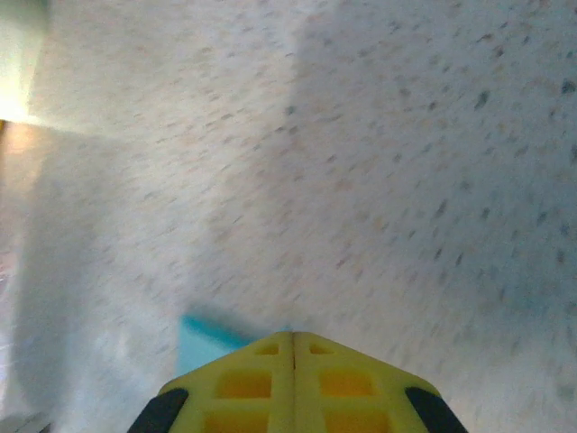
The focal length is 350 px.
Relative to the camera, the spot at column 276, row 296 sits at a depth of 0.153 m.
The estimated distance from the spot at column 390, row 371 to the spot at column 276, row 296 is 0.087 m.
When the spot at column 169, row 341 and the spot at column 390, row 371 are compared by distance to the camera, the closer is the spot at column 390, row 371.
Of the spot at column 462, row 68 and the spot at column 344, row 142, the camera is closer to the spot at column 462, row 68.
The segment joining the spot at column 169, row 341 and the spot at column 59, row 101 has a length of 0.224 m.
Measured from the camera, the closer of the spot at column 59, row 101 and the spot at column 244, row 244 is the spot at column 244, row 244.
